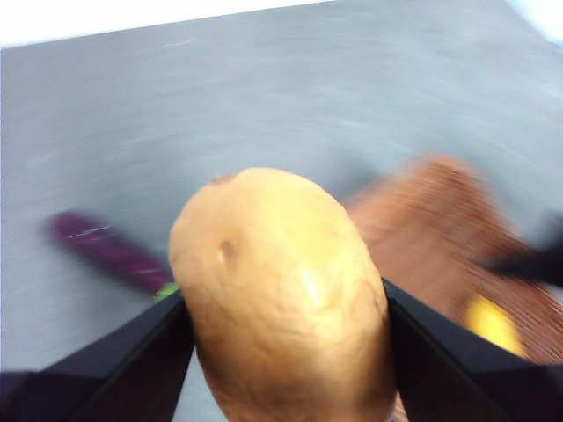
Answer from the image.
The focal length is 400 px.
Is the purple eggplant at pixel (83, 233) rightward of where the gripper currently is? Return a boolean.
False
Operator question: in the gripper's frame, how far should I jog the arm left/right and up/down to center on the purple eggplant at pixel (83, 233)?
Left by 20.2 centimeters, then down by 8.7 centimeters
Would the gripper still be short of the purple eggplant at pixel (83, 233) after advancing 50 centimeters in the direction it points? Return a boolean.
False
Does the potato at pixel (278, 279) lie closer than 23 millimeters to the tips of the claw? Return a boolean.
False
